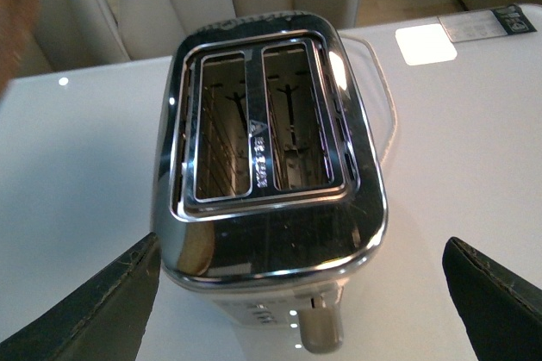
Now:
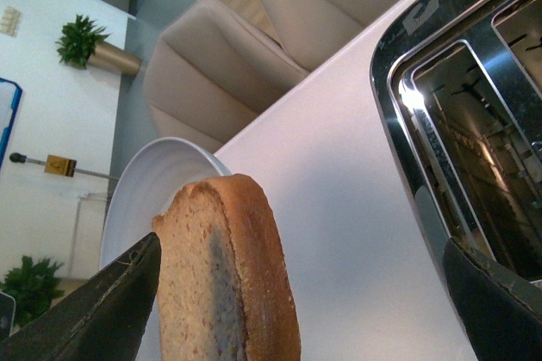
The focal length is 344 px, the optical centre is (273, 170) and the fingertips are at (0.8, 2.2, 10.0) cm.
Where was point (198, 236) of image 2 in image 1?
out of view
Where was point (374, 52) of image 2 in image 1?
[187, 37]
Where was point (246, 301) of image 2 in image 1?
out of view
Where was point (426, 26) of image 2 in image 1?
[227, 34]
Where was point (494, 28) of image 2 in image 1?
[262, 56]
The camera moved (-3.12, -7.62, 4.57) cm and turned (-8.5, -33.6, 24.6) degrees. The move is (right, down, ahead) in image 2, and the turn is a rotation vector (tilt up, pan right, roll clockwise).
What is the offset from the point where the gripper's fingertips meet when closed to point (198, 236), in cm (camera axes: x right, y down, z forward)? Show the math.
Match in image 1: out of view, so can't triangulate
Estimated depth ≈ 13.9 cm
Right of the camera = (x − centre x) × depth / focal length = (198 − 273) × 13.9 / 344 = -3.0 cm
Down from the camera = (y − centre y) × depth / focal length = (236 − 170) × 13.9 / 344 = 2.7 cm
From the fingertips = (right, down, depth) − fingertips = (-3.0, 2.7, 13.9) − (0.8, 2.2, 10.0) = (-3.8, 0.5, 3.9) cm
Between the fingers? no
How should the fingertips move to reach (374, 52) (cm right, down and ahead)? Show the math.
Match in image 1: (187, 37)
Lens distortion: small
Without the rotation = (187, 37) rotated by (8.5, 33.6, -24.6) degrees = (327, -15)
Shift in y = -15 − 52 = -67 px
Pixels from centre = -15 − 170 = -185 px
Depth = (focal length × move down − pixels from centre × move ahead) / shift = (344 × (-7.62) − (-185) × 4.57) / (-67) = (-2621.28 − (-845.45)) / (-67) = -1775.83 / (-67) = 26.5 cm
Right of the camera = (x − centre x) × depth / focal length = (374 − 273) × 26.5 / 344 = 7.8 cm
Down from the camera = (y − centre y) × depth / focal length = (52 − 170) × 26.5 / 344 = -9.1 cm
From the fingertips = (right, down, depth) − fingertips = (7.8, -9.1, 26.5) − (0.8, 2.2, 10.0) = (7.0, -11.3, 16.5) cm
Between the fingers? no
